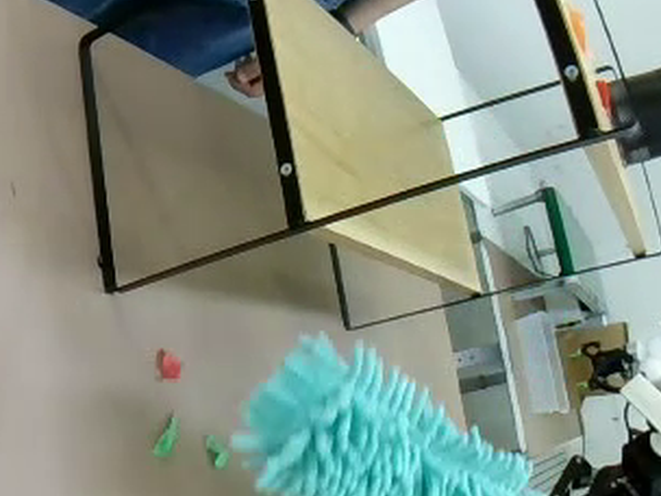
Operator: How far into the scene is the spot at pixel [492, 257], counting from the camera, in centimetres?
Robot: 213
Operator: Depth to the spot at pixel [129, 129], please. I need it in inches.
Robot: 24
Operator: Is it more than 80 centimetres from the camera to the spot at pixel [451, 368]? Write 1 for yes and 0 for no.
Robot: 1
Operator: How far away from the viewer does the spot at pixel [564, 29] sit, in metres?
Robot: 0.41
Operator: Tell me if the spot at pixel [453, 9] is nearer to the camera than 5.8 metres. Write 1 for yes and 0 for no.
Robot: 1
